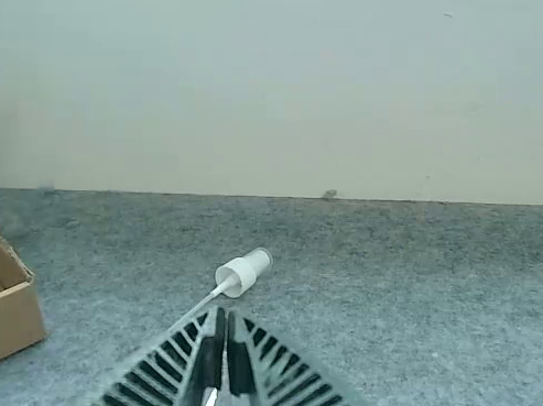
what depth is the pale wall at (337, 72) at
About 0.399 meters.
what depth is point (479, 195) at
About 0.435 meters.
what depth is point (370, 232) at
About 0.394 meters.
